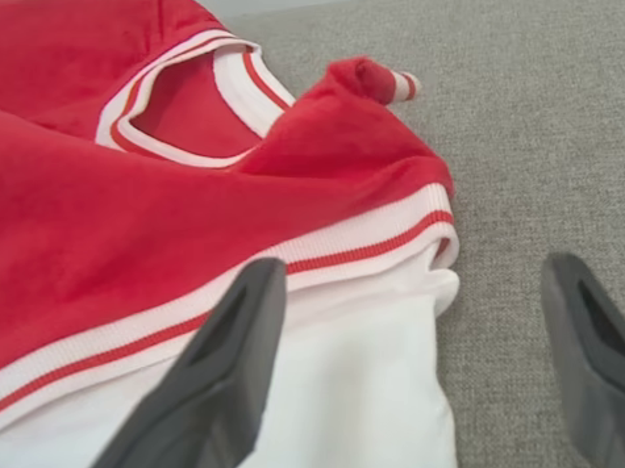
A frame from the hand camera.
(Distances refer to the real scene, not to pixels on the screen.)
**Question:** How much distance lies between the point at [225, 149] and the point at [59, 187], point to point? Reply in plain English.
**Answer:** About 59 mm.

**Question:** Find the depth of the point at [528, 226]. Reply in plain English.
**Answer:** Its depth is about 168 mm.

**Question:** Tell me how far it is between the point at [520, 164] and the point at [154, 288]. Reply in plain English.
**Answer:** Best guess: 109 mm.

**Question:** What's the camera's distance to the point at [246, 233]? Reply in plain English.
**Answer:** 180 mm or so.

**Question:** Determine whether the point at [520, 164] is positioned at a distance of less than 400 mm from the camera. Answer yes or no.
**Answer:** yes

